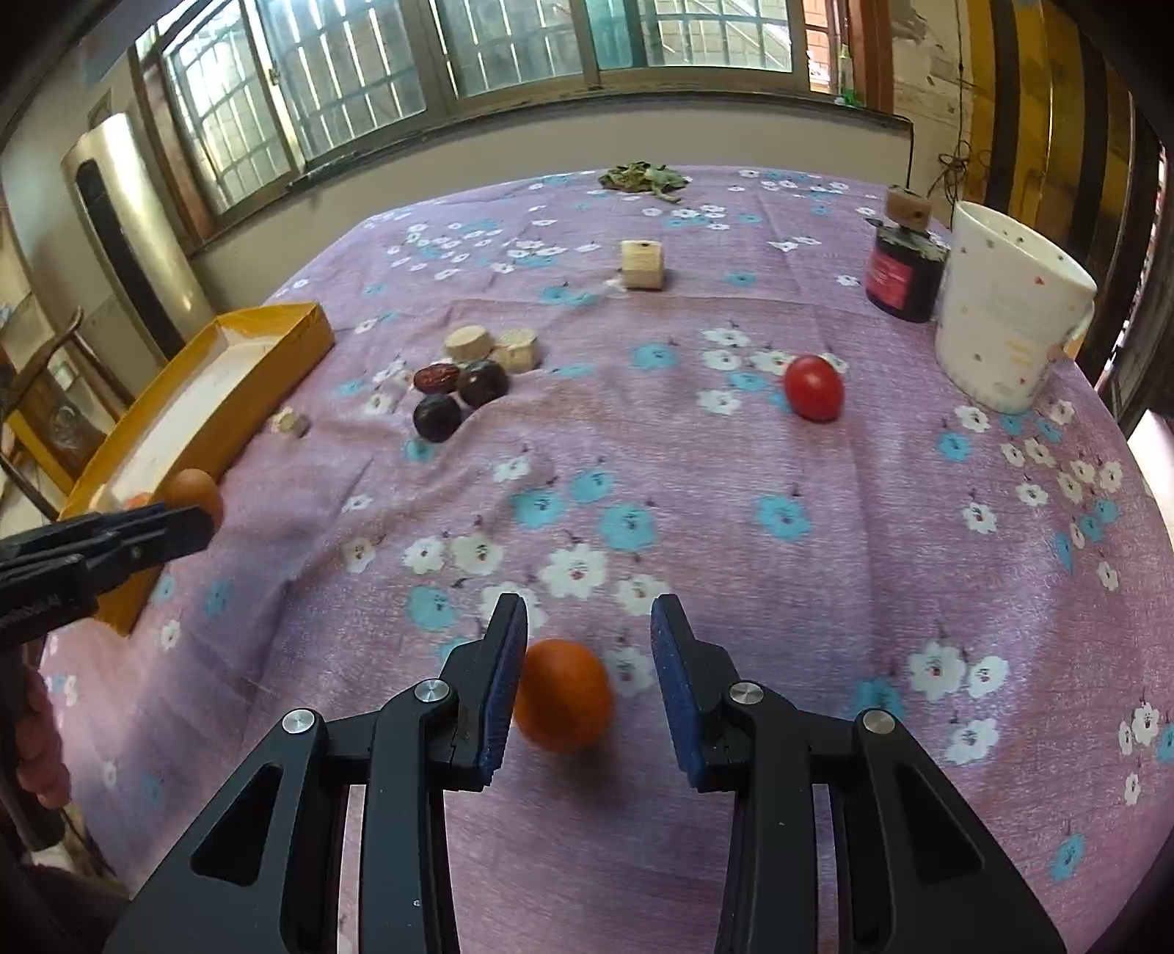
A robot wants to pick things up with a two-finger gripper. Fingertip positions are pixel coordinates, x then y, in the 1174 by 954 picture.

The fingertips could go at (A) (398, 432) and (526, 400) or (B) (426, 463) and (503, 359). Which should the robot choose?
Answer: A

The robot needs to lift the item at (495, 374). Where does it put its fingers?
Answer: [[405, 427], [524, 394]]

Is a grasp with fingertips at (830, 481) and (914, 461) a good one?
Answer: No

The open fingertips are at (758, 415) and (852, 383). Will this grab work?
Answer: Yes

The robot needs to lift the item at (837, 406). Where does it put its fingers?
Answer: [[765, 428], [848, 377]]

